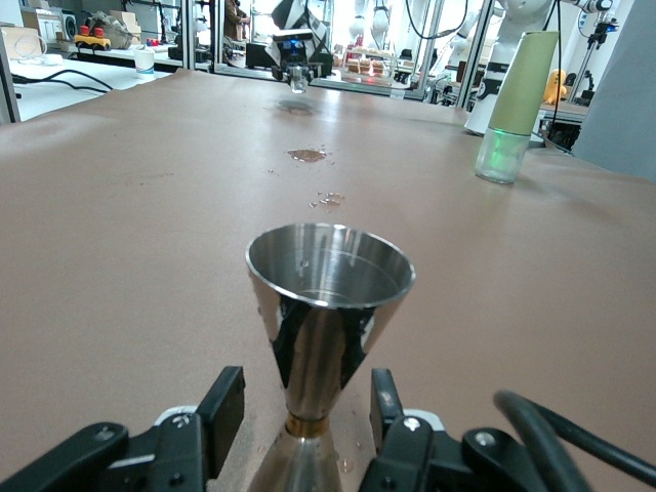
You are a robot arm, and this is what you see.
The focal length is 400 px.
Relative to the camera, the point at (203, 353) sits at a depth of 0.24 m.
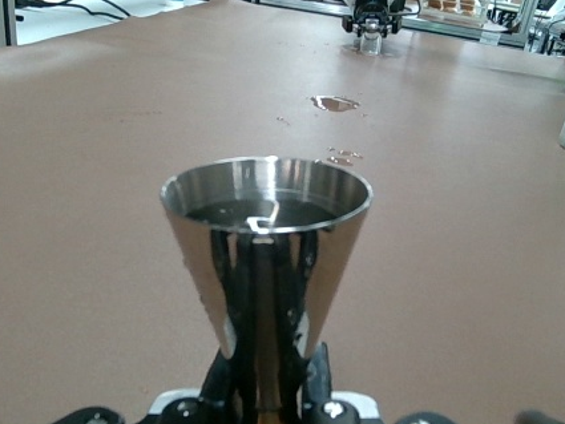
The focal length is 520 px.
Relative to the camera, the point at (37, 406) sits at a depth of 0.21 m.
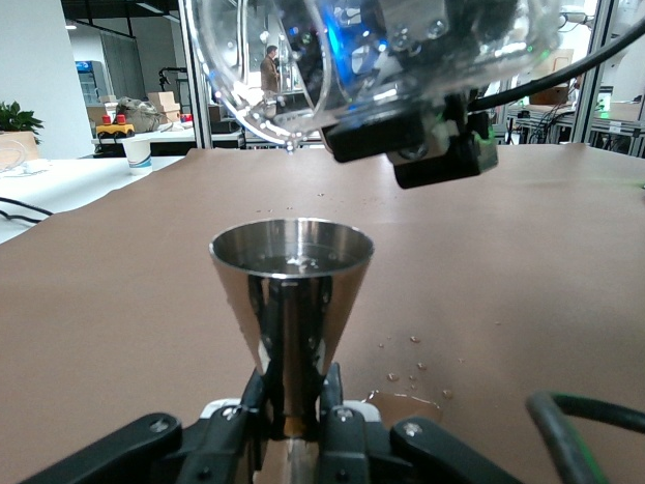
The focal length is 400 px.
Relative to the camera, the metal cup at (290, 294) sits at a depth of 0.09 m.
